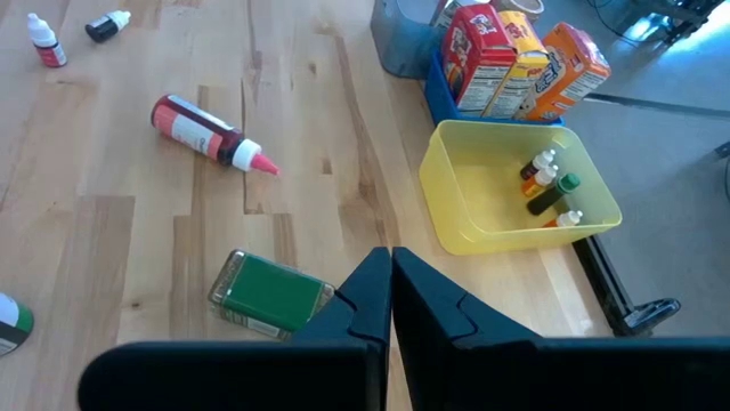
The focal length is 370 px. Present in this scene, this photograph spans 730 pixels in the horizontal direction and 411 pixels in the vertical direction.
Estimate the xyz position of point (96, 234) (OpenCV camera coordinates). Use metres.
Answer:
(-0.208, 0.023, 0.288)

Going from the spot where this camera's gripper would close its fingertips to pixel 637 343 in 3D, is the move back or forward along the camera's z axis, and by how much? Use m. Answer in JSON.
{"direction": "back", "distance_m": 0.073}

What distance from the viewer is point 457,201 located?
33.0 cm

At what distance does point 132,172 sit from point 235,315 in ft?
0.55

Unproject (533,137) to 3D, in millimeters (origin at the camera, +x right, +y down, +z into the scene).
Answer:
(193, -76, 419)

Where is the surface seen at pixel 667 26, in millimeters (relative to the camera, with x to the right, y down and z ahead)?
(1763, -1025, 2124)

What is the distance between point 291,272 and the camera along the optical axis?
27.5 cm

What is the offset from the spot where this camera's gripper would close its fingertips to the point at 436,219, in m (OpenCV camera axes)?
(0.064, -0.003, 0.267)

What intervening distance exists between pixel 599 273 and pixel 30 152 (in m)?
0.55

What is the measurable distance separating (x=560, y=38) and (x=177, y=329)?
1.532 feet

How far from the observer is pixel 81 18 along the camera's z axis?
389 mm

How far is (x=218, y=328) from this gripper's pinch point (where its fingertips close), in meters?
0.22

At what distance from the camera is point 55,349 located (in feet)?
0.81

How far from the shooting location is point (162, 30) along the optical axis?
413mm

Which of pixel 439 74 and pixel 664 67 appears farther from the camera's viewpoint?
pixel 664 67

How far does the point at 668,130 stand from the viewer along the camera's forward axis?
69.26 inches

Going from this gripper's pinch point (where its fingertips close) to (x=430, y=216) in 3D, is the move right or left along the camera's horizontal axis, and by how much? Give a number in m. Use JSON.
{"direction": "right", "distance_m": 0.060}

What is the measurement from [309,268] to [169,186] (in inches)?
5.61

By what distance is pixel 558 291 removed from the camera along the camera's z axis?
38.5 cm

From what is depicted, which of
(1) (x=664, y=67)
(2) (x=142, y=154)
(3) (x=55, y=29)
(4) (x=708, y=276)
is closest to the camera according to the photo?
(2) (x=142, y=154)

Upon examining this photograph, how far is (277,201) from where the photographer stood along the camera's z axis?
347mm

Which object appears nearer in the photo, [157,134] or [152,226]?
[152,226]

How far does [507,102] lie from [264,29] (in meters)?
0.31

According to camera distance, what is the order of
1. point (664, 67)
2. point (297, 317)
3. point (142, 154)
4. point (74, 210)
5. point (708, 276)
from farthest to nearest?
point (664, 67) → point (708, 276) → point (142, 154) → point (74, 210) → point (297, 317)

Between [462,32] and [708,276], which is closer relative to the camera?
[462,32]

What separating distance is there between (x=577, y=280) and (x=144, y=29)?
54.7cm

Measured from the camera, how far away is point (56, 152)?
31.1cm
